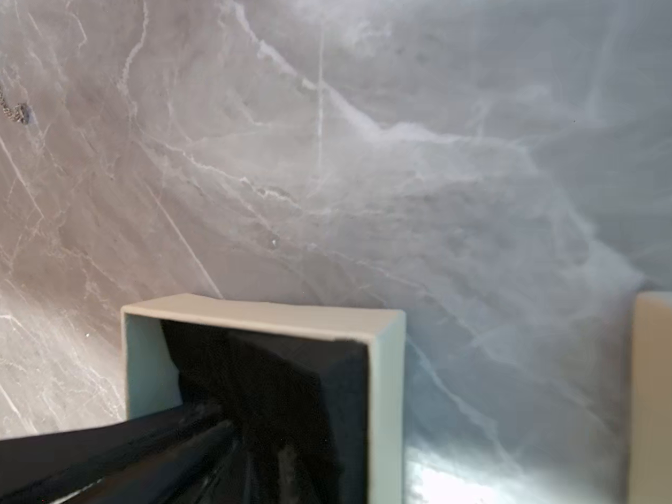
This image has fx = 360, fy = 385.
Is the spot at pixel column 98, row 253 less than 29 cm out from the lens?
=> Yes
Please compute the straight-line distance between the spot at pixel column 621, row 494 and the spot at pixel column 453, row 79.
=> 10.6 cm
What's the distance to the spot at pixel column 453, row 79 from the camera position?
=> 10.7 cm
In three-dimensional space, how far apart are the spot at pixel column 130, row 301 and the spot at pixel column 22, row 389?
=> 11.3 cm
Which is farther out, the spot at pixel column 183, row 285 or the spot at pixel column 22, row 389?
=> The spot at pixel column 22, row 389
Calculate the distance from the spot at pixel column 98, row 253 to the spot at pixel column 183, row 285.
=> 5.4 cm
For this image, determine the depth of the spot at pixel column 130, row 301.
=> 14.9 cm
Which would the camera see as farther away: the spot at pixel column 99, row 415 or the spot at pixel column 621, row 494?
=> The spot at pixel column 99, row 415
